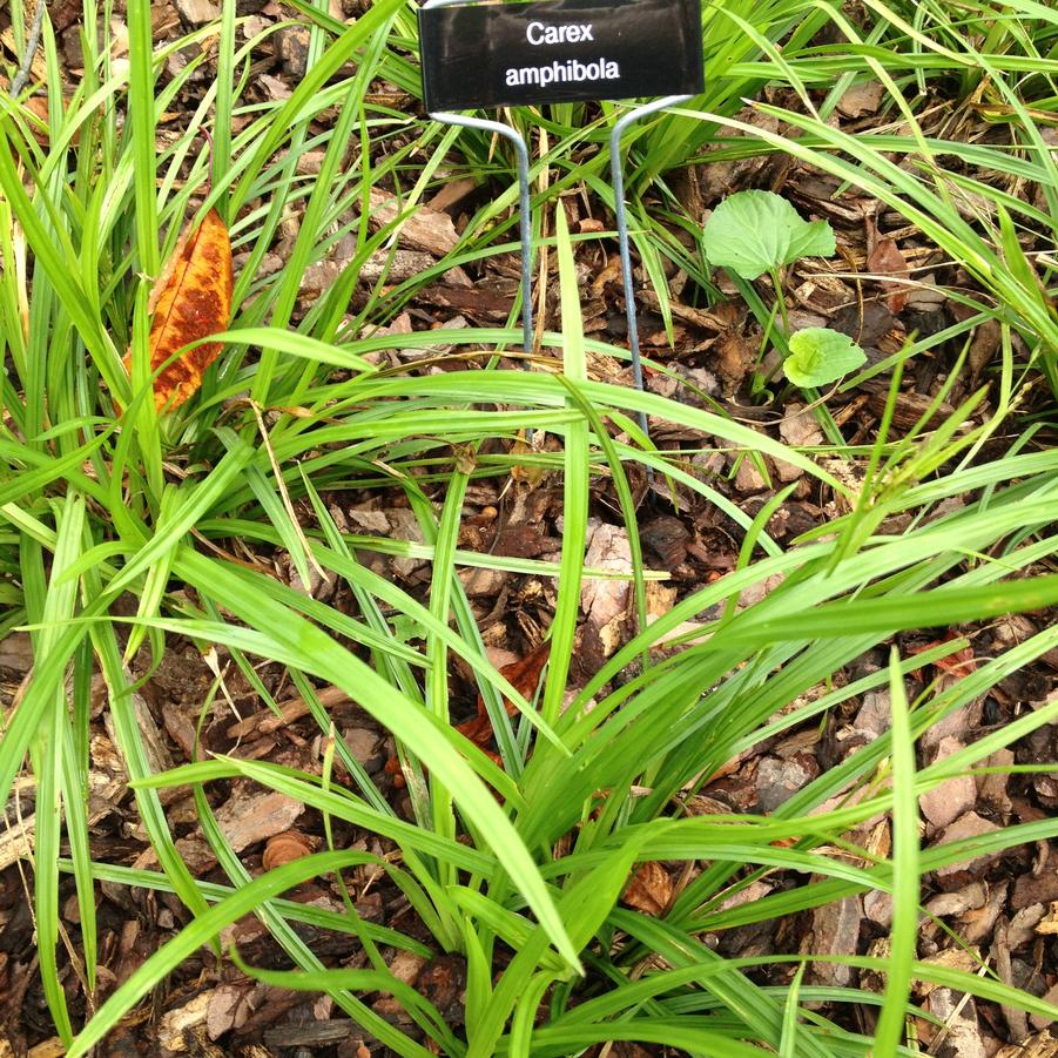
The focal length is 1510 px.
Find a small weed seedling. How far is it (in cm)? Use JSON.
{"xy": [770, 250], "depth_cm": 53.8}
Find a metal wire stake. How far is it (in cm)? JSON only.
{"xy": [624, 224], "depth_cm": 50.5}
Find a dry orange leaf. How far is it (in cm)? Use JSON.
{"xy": [190, 310], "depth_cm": 47.8}
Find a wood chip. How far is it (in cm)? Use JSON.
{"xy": [415, 224], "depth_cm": 57.8}
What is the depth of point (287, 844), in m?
0.473
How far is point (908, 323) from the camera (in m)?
0.585
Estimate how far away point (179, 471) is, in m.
0.475
